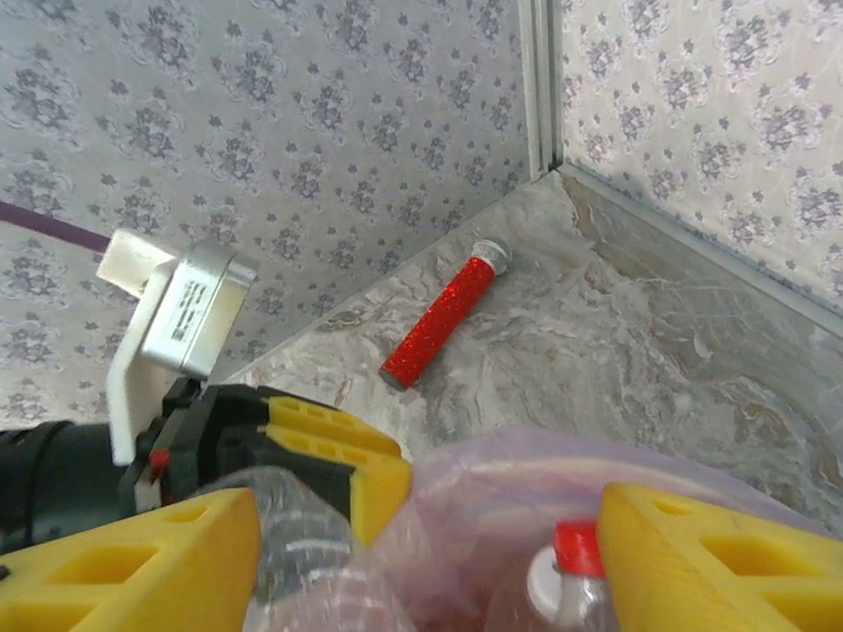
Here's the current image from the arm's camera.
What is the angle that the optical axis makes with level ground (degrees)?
51
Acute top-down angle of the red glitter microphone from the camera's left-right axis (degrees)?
50
